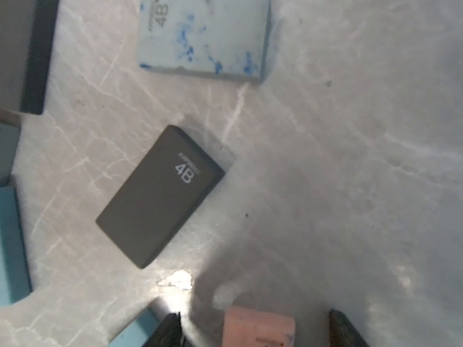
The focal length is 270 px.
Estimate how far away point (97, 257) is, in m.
0.110
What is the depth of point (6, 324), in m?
0.117
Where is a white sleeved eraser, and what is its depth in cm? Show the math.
Pixel: (203, 31)
Opposite edges: (139, 28), (267, 37)
Span in the image = √((267 − 139)² + (37 − 28)²) = 128 px
Physical span ≈ 4.4 cm
Depth = focal length × physical span / span in the image = 270 × 4.4 / 128 = 9.3 cm
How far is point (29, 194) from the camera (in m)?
0.112
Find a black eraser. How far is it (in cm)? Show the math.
Pixel: (177, 174)
Opposite edges: (117, 245), (199, 146)
Span in the image = √((199 − 117)² + (245 − 146)²) = 129 px
Physical span ≈ 4.6 cm
Depth = focal length × physical span / span in the image = 270 × 4.6 / 129 = 9.6 cm
